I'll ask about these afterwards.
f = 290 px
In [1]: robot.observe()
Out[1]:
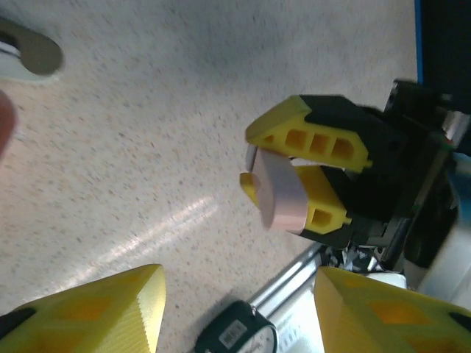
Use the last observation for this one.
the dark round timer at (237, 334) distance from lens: 32 centimetres.
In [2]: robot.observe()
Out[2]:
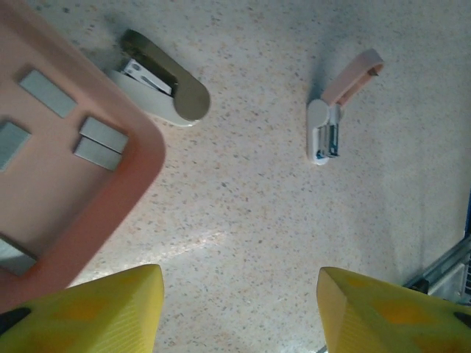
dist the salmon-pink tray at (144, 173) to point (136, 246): 7 centimetres.
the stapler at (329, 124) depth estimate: 27 centimetres.
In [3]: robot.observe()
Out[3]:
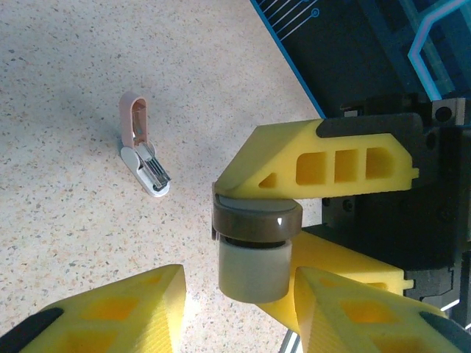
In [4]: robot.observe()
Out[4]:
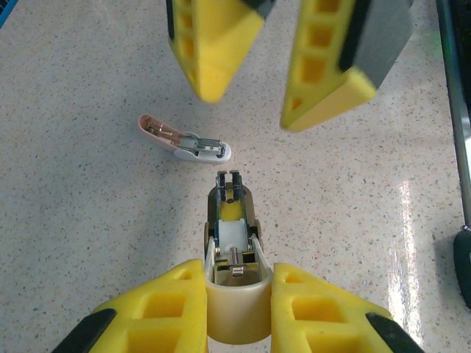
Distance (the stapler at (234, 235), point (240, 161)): 21 centimetres.
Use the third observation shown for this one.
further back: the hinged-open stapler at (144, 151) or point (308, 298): The hinged-open stapler at (144, 151).
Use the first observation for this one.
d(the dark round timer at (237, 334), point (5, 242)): 24 centimetres.
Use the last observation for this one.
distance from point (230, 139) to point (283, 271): 29 centimetres.
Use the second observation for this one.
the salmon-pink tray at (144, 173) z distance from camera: 17 centimetres.
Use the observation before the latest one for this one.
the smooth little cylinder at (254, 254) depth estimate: 8 centimetres.
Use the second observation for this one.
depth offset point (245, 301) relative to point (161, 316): 5 centimetres.
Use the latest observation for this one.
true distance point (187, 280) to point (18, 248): 36 centimetres.
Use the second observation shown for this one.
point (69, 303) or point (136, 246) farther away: Point (136, 246).
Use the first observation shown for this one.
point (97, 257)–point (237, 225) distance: 16 centimetres.
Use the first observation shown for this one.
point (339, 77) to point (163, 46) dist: 27 centimetres.
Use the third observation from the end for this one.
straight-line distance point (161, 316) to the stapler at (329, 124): 22 centimetres.
